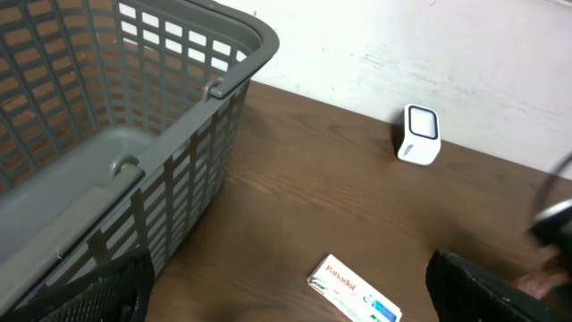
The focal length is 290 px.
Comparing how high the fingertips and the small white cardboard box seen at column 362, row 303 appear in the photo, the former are higher.
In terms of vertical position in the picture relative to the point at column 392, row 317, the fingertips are further up.
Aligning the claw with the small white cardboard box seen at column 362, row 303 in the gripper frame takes 10.1 cm to the right and 27.4 cm down.
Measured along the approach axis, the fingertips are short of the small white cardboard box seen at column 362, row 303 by 19.6 cm.
